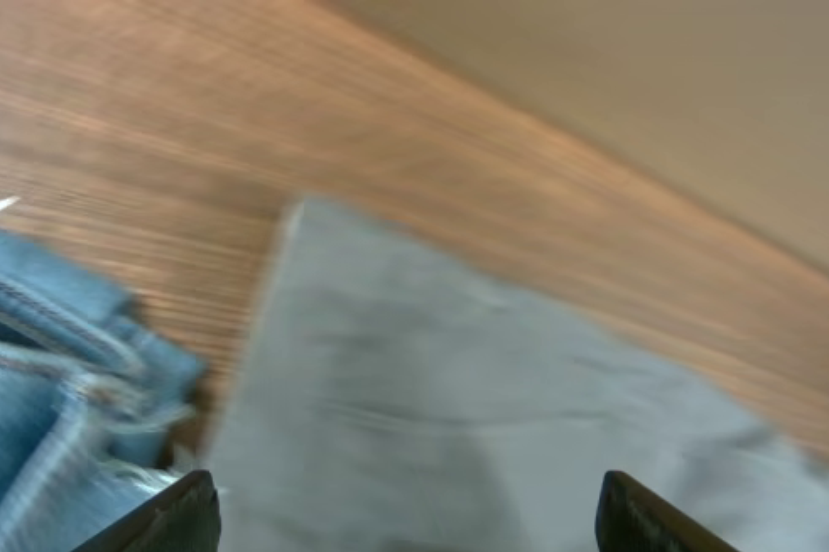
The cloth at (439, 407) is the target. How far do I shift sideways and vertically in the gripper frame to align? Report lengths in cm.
Move 1.2 cm right and 7.3 cm down.
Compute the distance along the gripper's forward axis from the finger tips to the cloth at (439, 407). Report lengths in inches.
Around 4.9 in forward.
